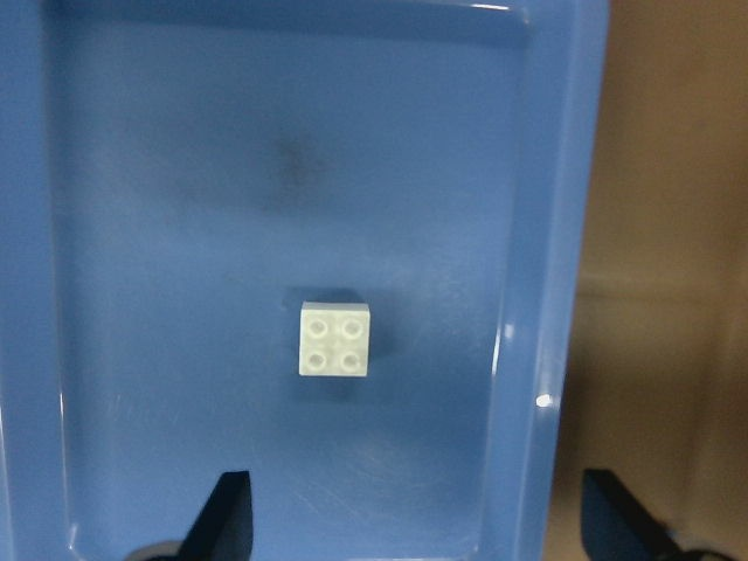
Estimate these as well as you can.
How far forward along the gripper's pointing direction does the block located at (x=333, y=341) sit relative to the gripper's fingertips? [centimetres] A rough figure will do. The block located at (x=333, y=341): 10 cm.
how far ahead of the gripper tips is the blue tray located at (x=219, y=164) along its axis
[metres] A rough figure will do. The blue tray located at (x=219, y=164): 0.11 m.
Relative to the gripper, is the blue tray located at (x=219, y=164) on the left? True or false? true
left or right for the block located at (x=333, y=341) Left for the block located at (x=333, y=341).
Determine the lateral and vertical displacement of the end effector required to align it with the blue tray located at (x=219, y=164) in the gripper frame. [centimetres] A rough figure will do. You'd move 9 cm left and 10 cm up.
